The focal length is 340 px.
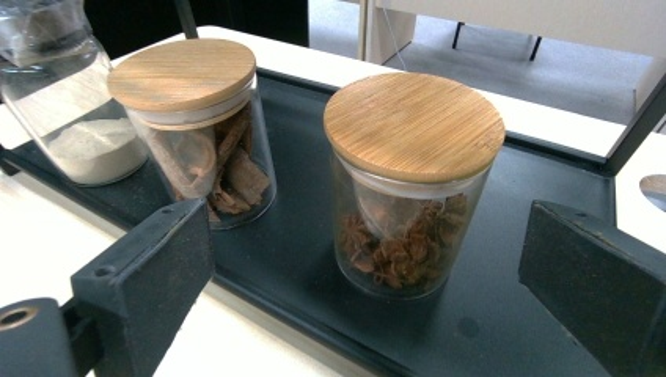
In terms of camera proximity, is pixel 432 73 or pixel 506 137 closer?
pixel 506 137

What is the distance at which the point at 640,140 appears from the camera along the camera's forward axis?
20.9 centimetres

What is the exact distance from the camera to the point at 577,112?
150.1 cm

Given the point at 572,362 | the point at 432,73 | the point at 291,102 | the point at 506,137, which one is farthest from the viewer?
the point at 432,73

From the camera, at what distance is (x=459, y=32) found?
2.02 meters

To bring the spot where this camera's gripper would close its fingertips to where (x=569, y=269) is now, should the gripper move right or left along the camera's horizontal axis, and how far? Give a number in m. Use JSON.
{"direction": "right", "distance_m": 0.047}

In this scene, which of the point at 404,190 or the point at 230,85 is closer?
the point at 404,190

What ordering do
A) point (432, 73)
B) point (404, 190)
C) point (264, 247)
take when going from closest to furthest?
point (404, 190) < point (264, 247) < point (432, 73)

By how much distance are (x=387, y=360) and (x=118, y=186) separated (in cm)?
20.4

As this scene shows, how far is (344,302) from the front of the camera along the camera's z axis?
6.66 inches

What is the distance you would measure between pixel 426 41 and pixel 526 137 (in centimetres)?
203.3

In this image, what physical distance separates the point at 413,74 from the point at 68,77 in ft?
0.60

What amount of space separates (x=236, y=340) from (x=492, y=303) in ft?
0.42

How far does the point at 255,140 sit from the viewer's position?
183mm

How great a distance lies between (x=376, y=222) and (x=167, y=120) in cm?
9.9

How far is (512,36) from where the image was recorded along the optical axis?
211.0 centimetres

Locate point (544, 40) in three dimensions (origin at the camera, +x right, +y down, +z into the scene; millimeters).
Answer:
(1286, -904, 2058)

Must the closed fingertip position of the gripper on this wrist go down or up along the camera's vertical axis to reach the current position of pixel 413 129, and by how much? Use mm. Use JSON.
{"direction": "up", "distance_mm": 28}

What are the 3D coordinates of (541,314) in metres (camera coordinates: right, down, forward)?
(0.100, 0.061, 0.162)

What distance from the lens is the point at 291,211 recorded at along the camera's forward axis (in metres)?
0.21

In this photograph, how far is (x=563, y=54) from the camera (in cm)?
192.5

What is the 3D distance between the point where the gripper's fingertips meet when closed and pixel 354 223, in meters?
0.03

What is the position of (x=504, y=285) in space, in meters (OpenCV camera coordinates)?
(0.088, 0.049, 0.174)

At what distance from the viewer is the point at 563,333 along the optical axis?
0.16 metres

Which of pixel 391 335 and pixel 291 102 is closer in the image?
pixel 391 335

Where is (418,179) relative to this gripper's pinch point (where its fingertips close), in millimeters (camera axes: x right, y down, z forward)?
(19, -9, -1)

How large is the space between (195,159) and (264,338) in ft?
0.31
